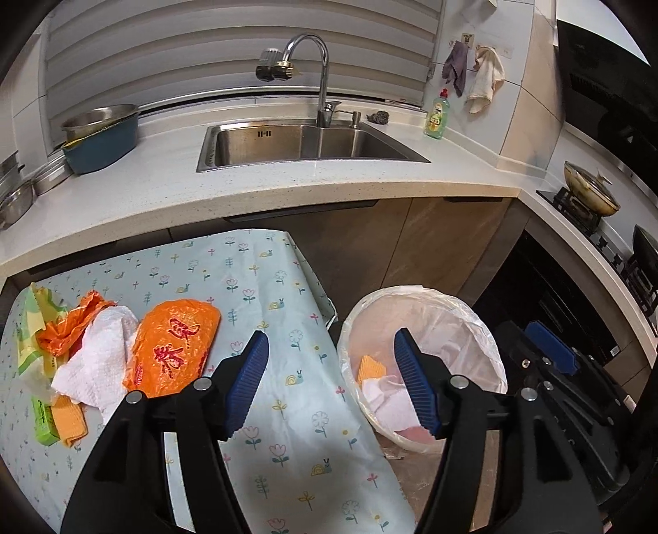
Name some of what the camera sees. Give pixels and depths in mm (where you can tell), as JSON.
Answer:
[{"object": "flowered cloth", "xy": [263, 279], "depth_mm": 333}, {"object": "kitchen counter", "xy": [288, 185], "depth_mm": 398}, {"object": "white lined bin", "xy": [485, 329], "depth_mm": 331}, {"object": "crumpled orange wrapper", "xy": [70, 325]}, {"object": "orange bag", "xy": [173, 345], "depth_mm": 213}, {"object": "green soap bottle", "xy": [436, 115], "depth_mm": 811}]

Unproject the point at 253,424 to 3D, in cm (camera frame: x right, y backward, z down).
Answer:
(-7.3, -19.9, 15.1)

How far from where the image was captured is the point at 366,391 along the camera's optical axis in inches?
15.93

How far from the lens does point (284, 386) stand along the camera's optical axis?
233mm

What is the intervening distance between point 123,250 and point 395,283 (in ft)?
2.367

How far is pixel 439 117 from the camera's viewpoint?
0.807m

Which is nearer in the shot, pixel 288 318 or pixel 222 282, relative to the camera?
pixel 288 318

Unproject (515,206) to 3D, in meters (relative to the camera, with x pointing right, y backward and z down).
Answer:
(0.666, -0.710, -0.215)

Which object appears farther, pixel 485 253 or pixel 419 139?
pixel 485 253

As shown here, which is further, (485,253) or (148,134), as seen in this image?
(485,253)

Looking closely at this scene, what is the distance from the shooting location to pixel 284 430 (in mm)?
200

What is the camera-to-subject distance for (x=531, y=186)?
0.724m

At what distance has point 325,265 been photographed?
588 mm

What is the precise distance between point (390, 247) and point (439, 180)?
0.209 m

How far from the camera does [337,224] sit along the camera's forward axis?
20.22 inches

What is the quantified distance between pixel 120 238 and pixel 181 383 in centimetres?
29.8

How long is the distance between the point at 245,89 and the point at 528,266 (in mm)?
1203

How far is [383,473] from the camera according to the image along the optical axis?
175 mm
